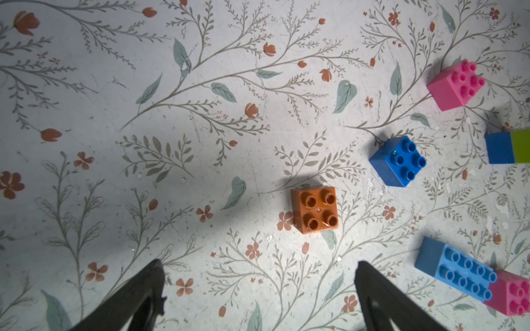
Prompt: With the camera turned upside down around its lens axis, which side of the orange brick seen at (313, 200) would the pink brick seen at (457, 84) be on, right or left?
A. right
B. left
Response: B

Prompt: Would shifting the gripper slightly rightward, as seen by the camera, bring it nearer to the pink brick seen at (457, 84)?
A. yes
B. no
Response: A

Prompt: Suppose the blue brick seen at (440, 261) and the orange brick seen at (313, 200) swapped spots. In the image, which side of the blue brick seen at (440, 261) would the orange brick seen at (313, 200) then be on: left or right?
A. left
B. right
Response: B

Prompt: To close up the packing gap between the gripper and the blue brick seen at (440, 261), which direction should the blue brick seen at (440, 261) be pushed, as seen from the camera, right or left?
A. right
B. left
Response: B

